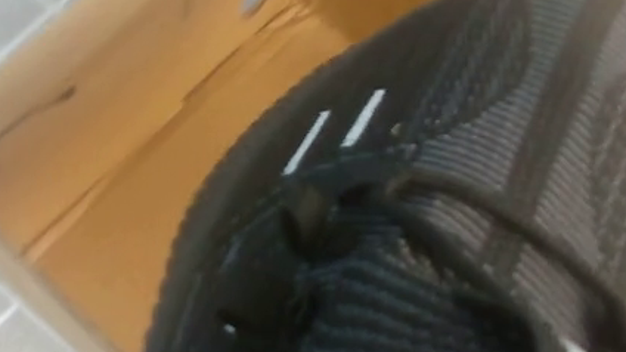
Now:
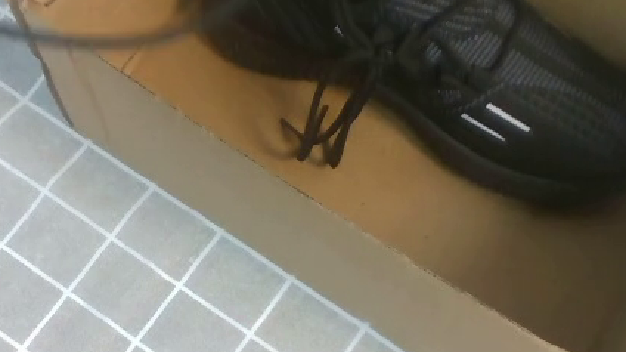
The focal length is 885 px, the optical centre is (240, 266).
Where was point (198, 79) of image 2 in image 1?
[170, 231]
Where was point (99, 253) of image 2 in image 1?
out of view
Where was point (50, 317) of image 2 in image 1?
out of view
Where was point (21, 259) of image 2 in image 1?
out of view
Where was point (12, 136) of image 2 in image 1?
out of view
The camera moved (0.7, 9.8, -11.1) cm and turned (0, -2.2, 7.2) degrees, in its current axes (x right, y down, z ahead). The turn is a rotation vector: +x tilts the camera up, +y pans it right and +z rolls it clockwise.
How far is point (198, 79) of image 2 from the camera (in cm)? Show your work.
In image 1: (170, 231)
Lens distortion: small
Corrected for the turn = (170, 231) rotated by (0, 2.2, -7.2) degrees = (200, 238)
Parallax in y = 238 − 79 = 159 px
Pixels from centre = 238 − 266 = -28 px
Depth = (focal length × move down − pixels from centre × move ahead) / parallax = (885 × 9.8 − (-28) × (-11.1)) / 159 = (8673 − 310.8) / 159 = 8362.2 / 159 = 52.6 cm
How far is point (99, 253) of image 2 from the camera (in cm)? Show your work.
In image 1: out of view, so can't triangulate
Depth ≈ 49.6 cm
